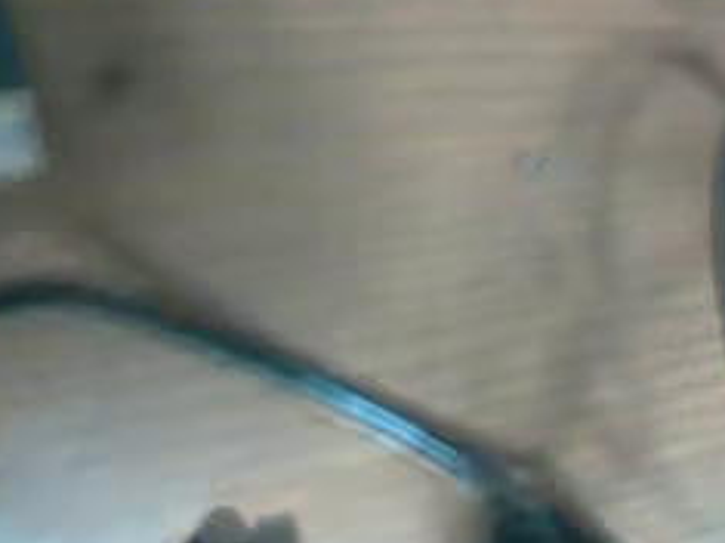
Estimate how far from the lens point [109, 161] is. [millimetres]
163 mm from the camera.

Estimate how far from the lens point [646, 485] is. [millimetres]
220 mm from the camera.

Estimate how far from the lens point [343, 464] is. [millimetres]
185 mm from the camera.

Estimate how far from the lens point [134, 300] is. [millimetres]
166 mm from the camera.

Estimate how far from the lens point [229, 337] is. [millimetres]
174 mm from the camera.

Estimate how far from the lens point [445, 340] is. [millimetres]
195 mm from the camera.

